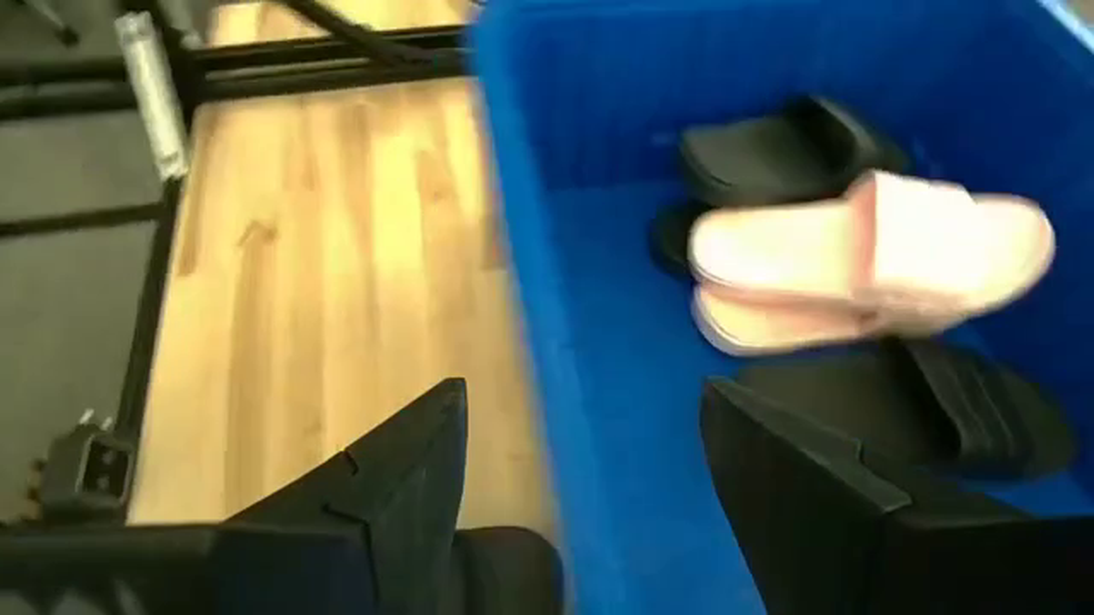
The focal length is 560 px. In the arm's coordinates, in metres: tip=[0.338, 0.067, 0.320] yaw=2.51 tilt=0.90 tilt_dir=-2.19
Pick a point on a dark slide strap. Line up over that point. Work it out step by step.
Dark slide strap: at (954, 381)
Going straight down, the gripper lands at: (574, 526)
Error right in the picture ≈ 0.299 m
Error up in the picture ≈ 0.131 m
Picture right, in the arm's axes = (cos(yaw), sin(yaw)) = (cos(2.51), sin(2.51)) = (-0.807, 0.590)
Picture up, in the arm's axes = (-sin(yaw), cos(yaw)) = (-0.590, -0.807)
Move = error right × picture right + error up × picture up = 0.299 × (-0.807, 0.590) + 0.131 × (-0.590, -0.807) = (-0.319, 0.071) m
Goal = tip + move = (0.338, 0.067) + (-0.319, 0.071) = (0.019, 0.138) m
Length of the move = √((-0.319)² + 0.071²) = 0.327 m
Lined up before the move (within 0.02 m)? 0.327 ≥ 0.02, so no
